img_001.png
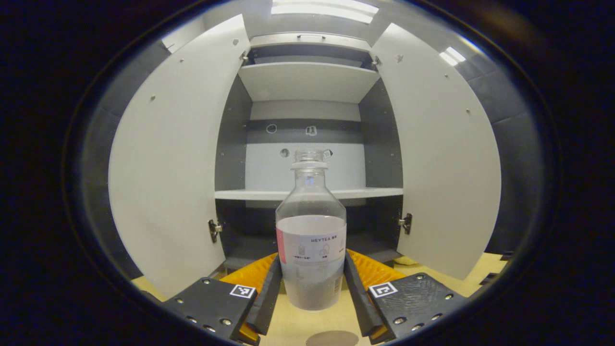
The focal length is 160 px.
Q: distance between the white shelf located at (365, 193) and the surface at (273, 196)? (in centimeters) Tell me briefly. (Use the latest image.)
Roughly 19.4 cm in a straight line.
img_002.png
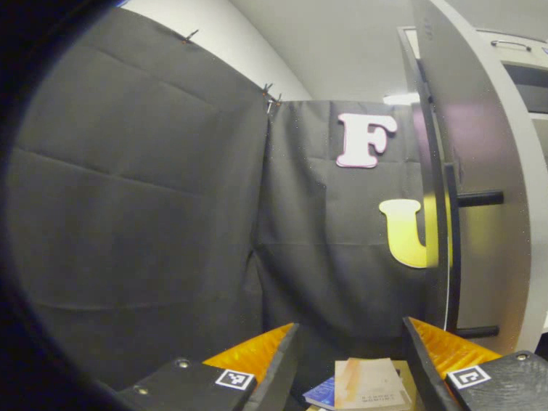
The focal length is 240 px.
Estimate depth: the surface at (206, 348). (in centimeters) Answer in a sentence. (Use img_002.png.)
It's 61.7 cm away.
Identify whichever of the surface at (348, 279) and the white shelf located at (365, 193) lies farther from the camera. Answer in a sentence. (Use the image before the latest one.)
It would be the white shelf located at (365, 193).
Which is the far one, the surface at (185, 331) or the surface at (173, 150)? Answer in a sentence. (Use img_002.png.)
The surface at (173, 150), it's more distant.
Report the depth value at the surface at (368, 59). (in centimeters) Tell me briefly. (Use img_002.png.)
Roughly 181.6 cm.
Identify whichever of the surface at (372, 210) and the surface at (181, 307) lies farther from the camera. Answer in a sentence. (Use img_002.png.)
The surface at (372, 210) is deeper.
